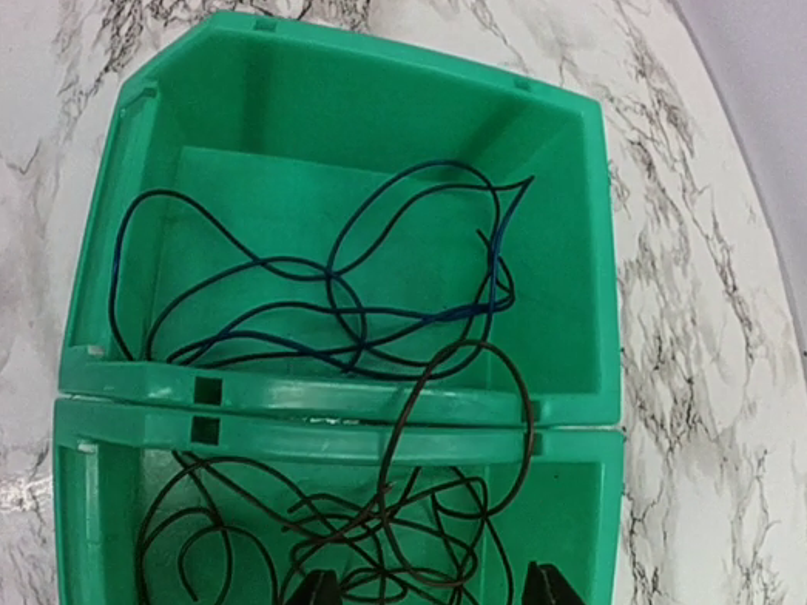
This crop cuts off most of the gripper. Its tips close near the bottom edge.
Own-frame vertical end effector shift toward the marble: down
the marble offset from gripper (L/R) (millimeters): 183 right
